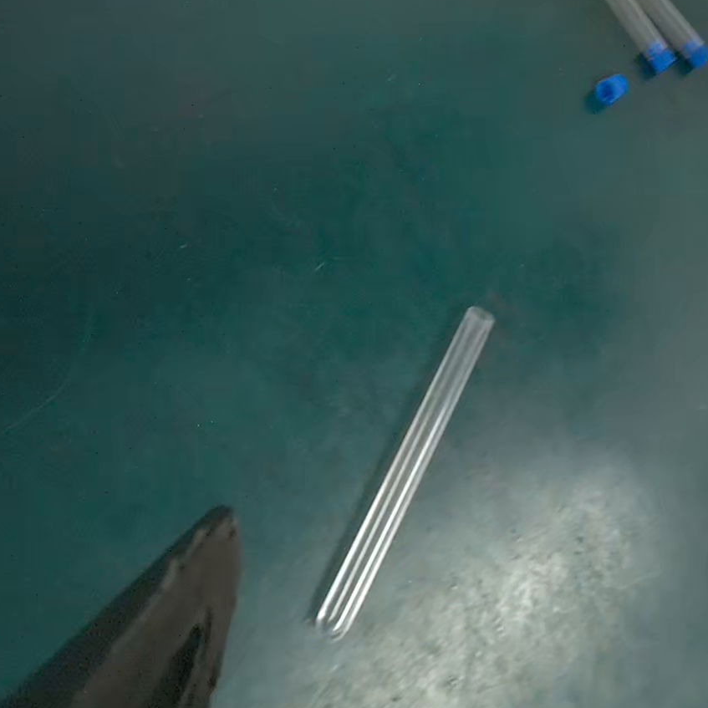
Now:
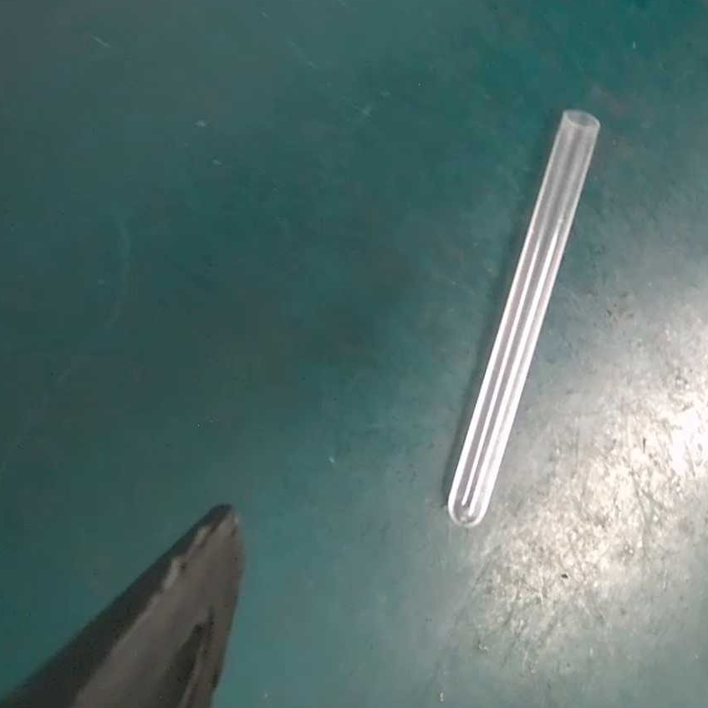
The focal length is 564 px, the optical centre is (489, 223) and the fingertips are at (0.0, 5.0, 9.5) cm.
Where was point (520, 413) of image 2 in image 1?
[394, 540]
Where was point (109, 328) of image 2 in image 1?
[50, 403]
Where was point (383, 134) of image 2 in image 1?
[326, 288]
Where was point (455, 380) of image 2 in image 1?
[340, 503]
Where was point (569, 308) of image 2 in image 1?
[442, 457]
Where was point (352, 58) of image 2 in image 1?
[316, 224]
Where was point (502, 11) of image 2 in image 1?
[436, 218]
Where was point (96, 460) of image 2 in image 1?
out of view
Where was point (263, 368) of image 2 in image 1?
[179, 464]
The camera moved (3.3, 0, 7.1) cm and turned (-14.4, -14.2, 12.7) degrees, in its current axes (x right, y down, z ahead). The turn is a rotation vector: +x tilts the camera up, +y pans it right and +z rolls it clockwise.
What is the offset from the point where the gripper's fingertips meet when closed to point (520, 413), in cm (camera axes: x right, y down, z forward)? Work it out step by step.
Match in image 1: (394, 540)
Lens distortion: small, but non-square pixels can throw off triangulation
Estimated depth ≈ 21.7 cm
Right of the camera ≈ 1.2 cm
Down from the camera ≈ 6.9 cm
Offset = (right, down, depth) − fingertips = (1.2, 6.9, 21.7) − (0.0, 5.0, 9.5) = (1.2, 1.9, 12.2) cm
Between the fingers? no
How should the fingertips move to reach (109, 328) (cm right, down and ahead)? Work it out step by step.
Match in image 1: (50, 403)
Lens distortion: small
With the camera's turn undone = (50, 403) rotated by (14.4, 14.2, -12.7) degrees = (283, 304)
Parallax in x = 283 − 109 = 174 px
Pixels from centre = 283 − 489 = -206 px
Depth = (focal length × move right − pixels from centre × move ahead) ÷ parallax = (564 × 3.3 − (-206) × 7.1) ÷ 174 = (1861.2 − (-1462.6)) ÷ 174 = 3323.8 ÷ 174 = 19.1 cm
Right of the camera ≈ -12.9 cm
Down from the camera ≈ 3.4 cm
Offset = (right, down, depth) − fingertips = (-12.9, 3.4, 19.1) − (0.0, 5.0, 9.5) = (-12.9, -1.6, 9.6) cm
Between the fingers? no
